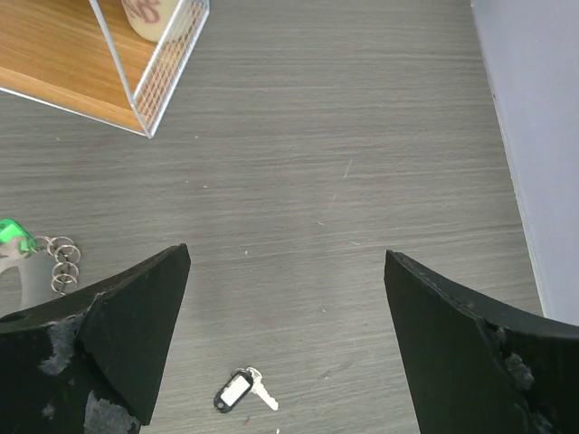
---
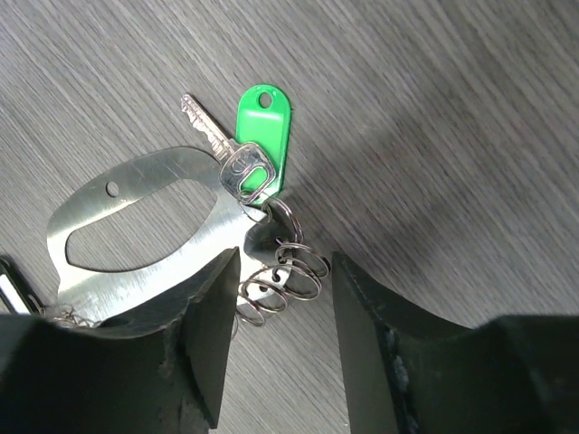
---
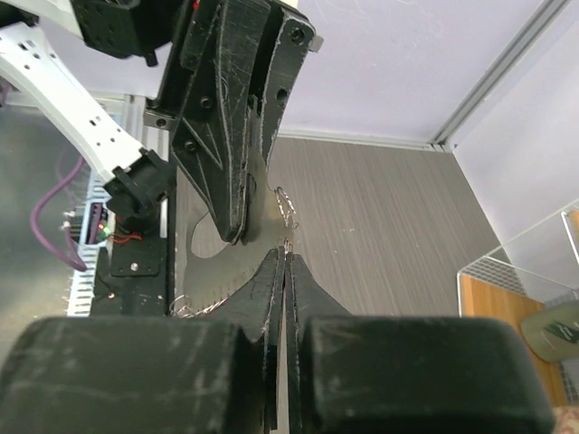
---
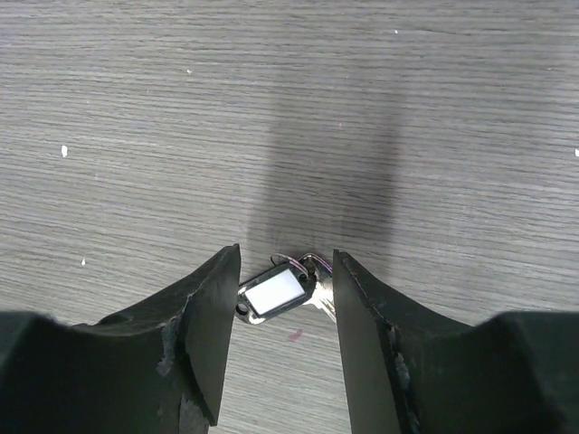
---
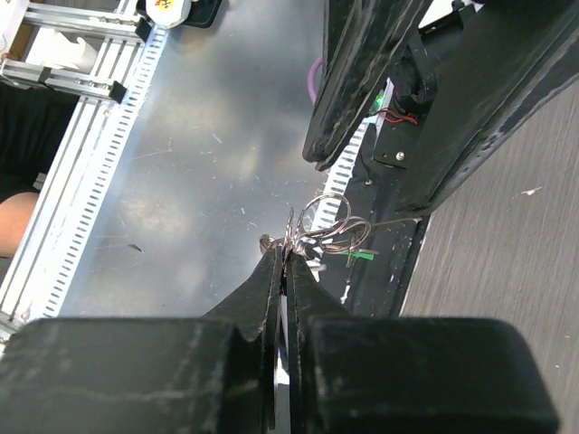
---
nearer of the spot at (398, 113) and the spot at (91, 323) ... spot at (91, 323)
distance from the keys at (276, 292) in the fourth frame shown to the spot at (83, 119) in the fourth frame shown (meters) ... 0.128
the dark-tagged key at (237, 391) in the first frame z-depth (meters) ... 0.367
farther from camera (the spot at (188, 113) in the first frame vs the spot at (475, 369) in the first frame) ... spot at (188, 113) in the first frame
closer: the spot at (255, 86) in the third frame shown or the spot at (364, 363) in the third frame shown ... spot at (364, 363) in the third frame shown
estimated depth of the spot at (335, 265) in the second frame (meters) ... 0.128
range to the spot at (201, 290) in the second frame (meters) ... 0.097
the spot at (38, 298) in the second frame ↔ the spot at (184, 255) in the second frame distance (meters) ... 0.112
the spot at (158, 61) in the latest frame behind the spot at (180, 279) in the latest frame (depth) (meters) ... 0.077
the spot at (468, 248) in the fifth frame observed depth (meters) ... 0.426
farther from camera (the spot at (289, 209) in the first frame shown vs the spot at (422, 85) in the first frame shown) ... spot at (422, 85) in the first frame shown
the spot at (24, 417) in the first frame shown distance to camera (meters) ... 0.064
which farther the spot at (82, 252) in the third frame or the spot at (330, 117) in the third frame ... spot at (330, 117) in the third frame
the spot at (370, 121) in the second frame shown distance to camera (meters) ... 0.133
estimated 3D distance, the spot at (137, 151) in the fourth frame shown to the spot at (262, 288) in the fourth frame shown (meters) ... 0.090
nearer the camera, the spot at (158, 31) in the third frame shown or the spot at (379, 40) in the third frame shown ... spot at (158, 31) in the third frame shown
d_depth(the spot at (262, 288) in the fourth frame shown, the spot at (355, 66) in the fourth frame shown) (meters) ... 0.033
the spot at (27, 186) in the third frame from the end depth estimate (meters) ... 0.564
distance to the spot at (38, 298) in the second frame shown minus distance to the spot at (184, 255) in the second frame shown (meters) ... 0.039
